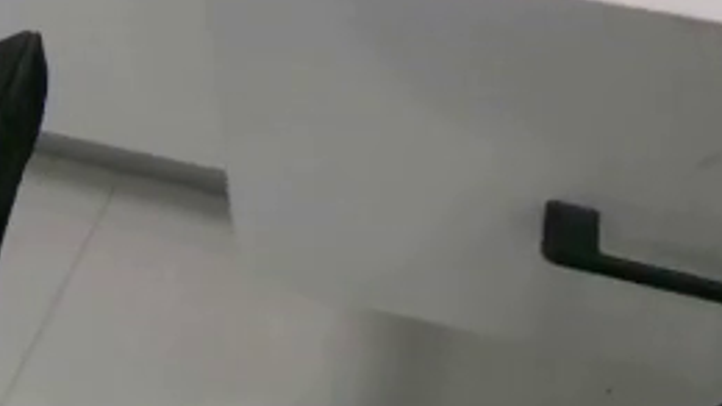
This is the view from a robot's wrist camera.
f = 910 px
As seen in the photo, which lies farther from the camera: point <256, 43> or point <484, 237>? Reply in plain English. Point <484, 237> is the farther one.
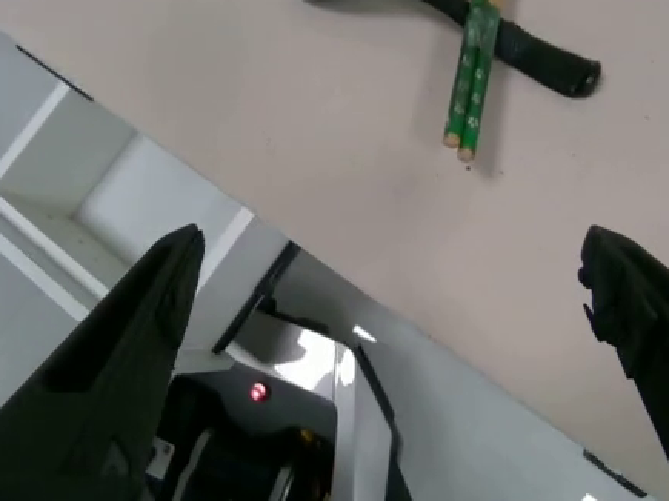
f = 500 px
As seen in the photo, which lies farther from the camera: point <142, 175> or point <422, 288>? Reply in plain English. Point <142, 175> is the farther one.
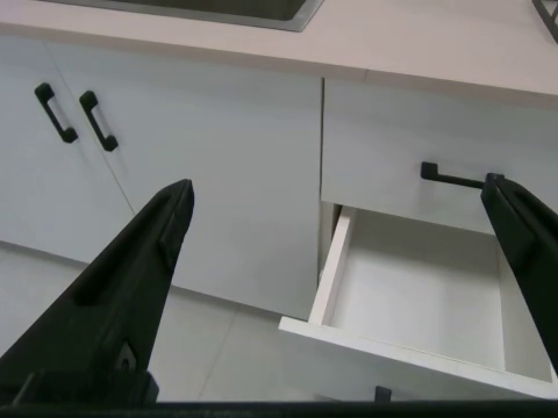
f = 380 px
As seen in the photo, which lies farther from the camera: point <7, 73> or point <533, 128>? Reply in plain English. Point <7, 73> is the farther one.
